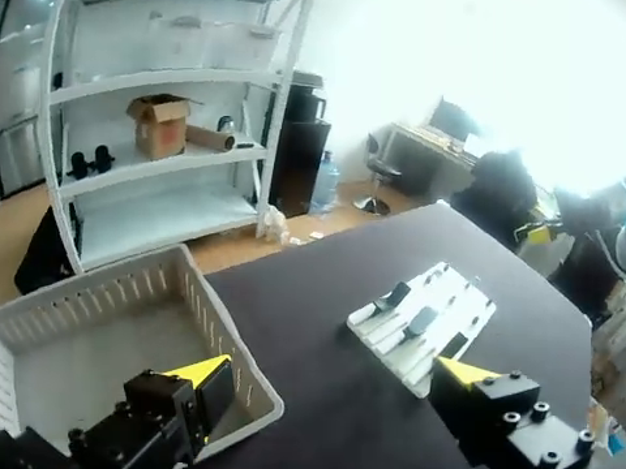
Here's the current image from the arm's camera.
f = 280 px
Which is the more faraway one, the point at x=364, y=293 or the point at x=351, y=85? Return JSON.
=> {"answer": "point at x=351, y=85"}
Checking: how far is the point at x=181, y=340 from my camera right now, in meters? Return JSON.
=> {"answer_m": 0.295}
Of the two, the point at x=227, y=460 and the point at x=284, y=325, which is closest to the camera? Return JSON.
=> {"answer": "point at x=227, y=460"}
